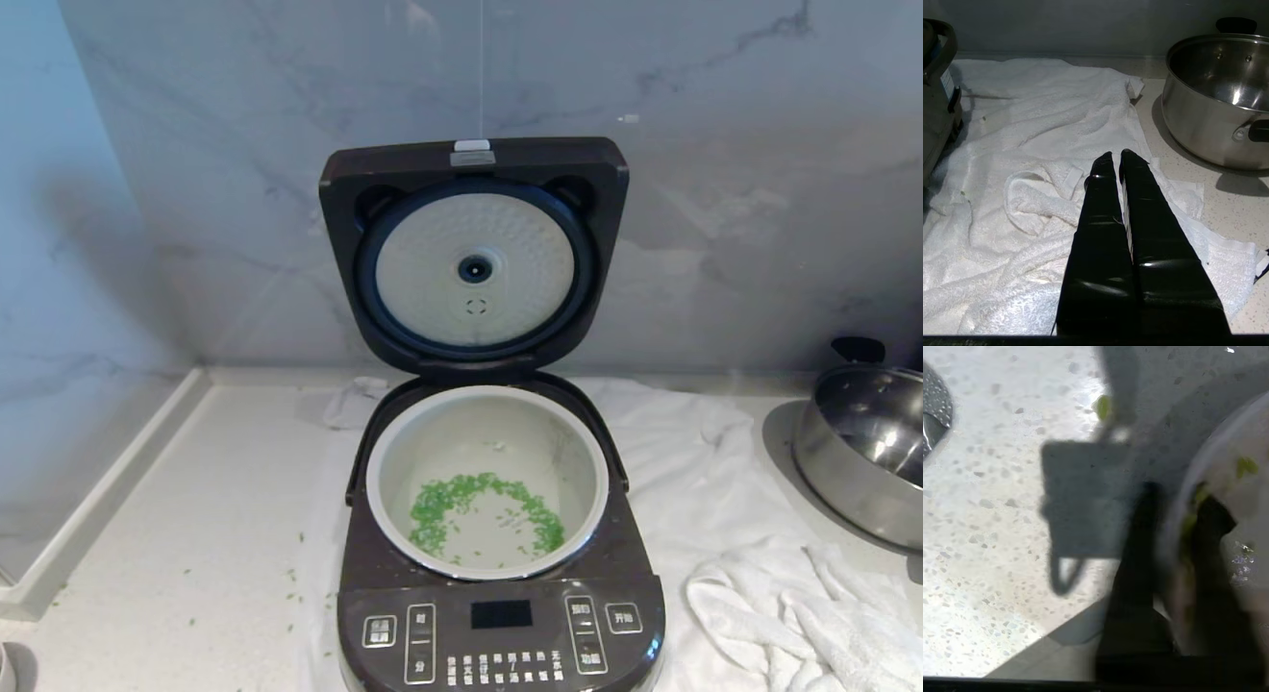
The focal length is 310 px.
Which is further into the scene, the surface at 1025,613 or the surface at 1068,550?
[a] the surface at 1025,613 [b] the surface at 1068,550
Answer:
a
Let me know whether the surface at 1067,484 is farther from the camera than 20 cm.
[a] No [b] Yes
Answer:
a
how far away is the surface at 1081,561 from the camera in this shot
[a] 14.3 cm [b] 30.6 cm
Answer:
a
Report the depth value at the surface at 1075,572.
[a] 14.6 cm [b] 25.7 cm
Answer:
a
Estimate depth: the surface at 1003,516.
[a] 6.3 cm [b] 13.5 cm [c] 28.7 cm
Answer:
b
